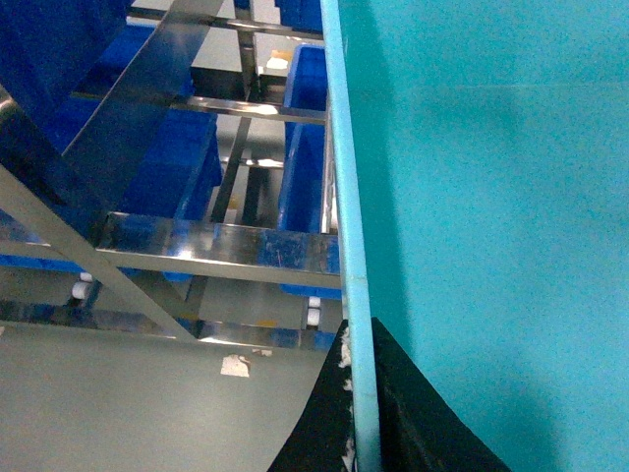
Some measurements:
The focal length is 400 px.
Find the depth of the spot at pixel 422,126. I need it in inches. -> 7.7
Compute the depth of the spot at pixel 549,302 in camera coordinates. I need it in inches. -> 6.9
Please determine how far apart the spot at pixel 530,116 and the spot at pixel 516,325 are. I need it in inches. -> 4.2
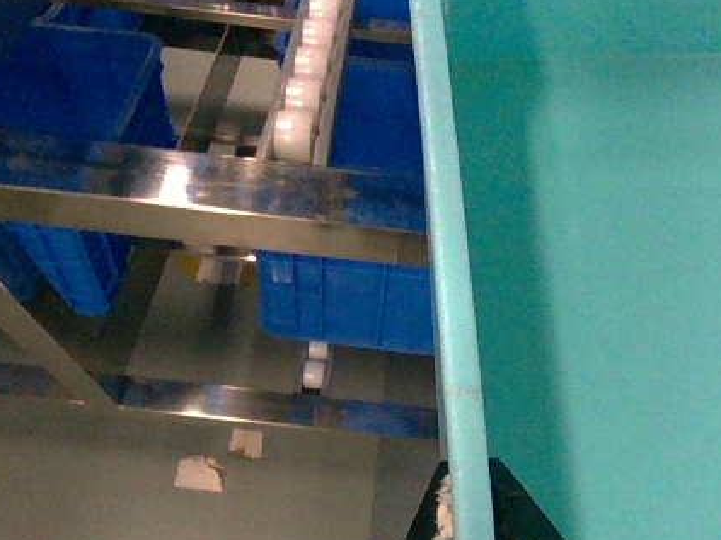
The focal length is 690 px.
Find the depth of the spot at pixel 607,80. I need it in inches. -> 8.1
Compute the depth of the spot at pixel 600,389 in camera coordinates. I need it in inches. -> 6.7
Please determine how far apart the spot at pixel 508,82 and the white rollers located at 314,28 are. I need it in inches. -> 12.1
